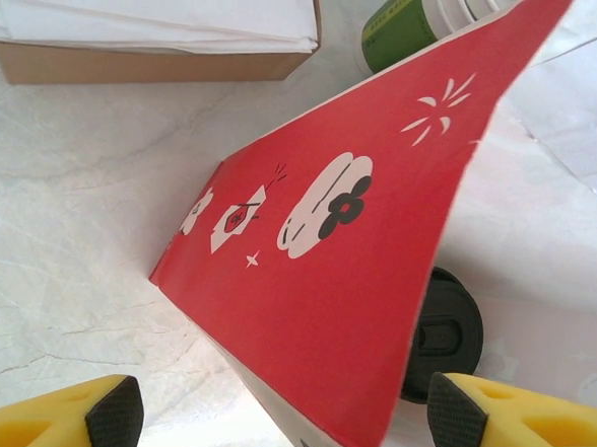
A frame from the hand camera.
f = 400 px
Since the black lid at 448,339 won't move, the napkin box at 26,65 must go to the right in the image to meet it.
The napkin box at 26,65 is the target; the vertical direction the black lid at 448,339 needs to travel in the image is up.
